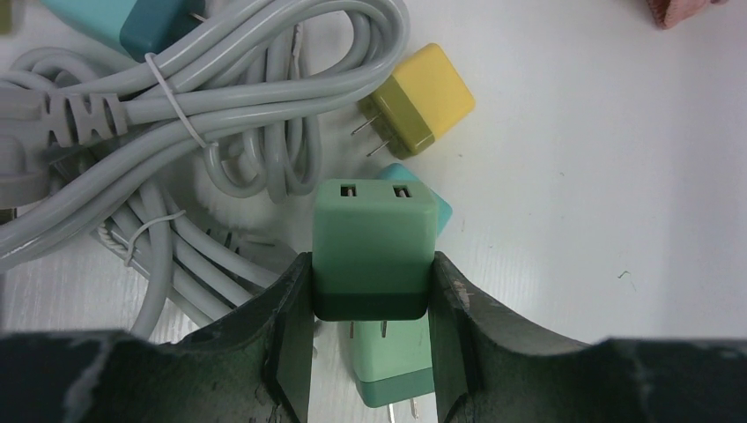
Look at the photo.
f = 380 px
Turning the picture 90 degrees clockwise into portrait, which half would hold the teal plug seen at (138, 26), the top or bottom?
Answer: Top.
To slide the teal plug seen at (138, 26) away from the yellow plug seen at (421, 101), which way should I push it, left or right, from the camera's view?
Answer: Left.
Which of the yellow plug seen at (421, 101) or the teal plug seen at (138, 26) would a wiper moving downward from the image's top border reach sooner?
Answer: The teal plug.
